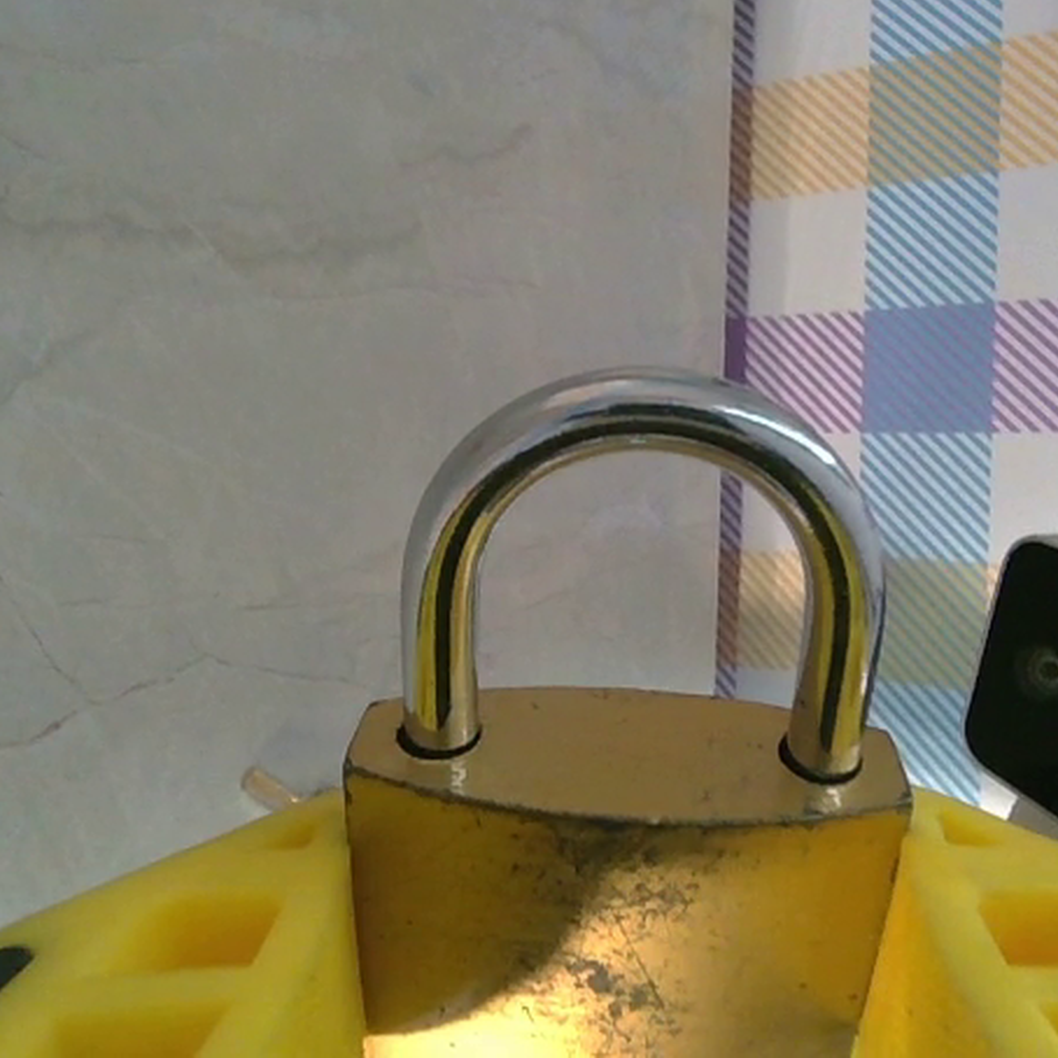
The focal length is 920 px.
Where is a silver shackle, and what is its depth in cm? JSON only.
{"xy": [609, 411], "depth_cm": 7.2}
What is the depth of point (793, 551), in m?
0.678
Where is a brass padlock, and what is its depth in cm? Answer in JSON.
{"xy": [597, 870], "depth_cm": 7.2}
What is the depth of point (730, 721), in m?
0.085
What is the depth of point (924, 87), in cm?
63.6
